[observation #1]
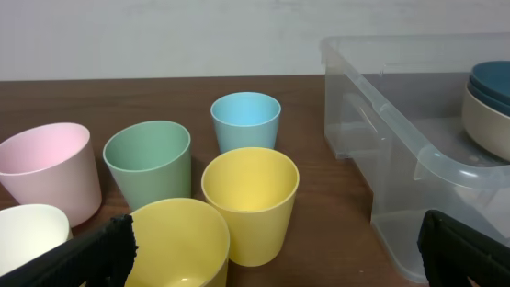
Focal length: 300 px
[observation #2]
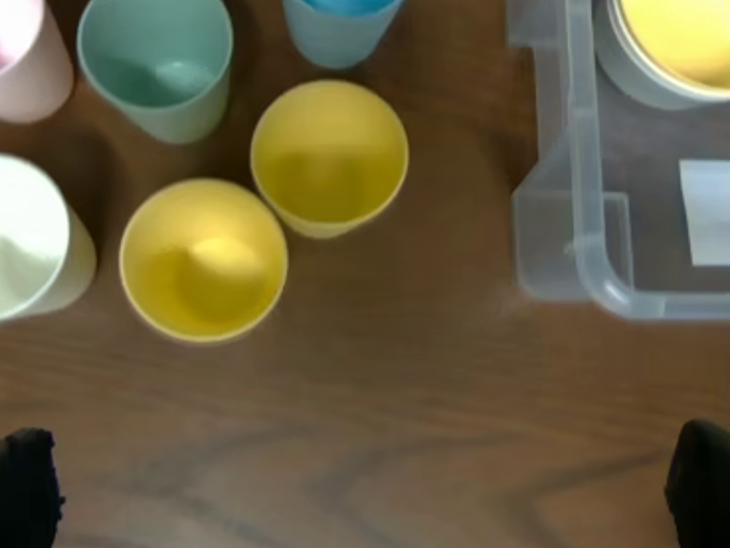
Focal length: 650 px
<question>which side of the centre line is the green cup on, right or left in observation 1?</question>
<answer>Left</answer>
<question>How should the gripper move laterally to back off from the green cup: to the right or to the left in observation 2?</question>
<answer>Right</answer>
